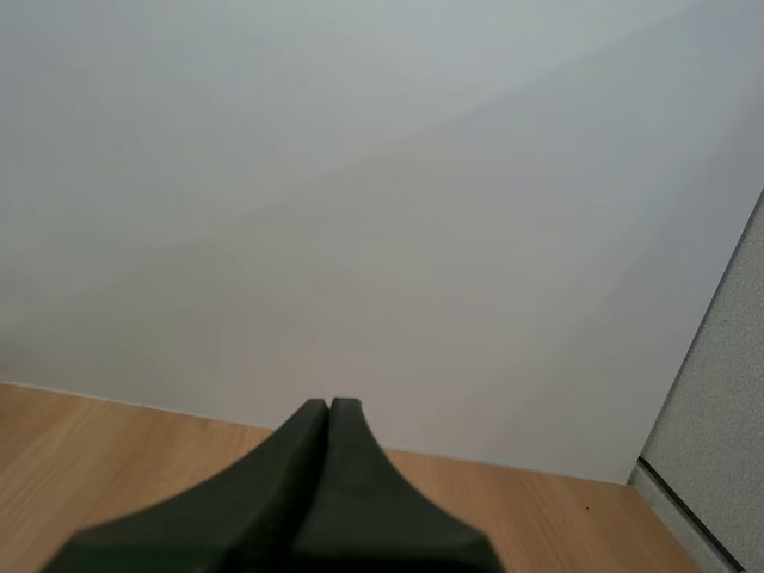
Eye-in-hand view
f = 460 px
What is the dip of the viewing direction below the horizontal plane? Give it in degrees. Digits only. 17
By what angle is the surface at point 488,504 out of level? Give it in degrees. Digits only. 0
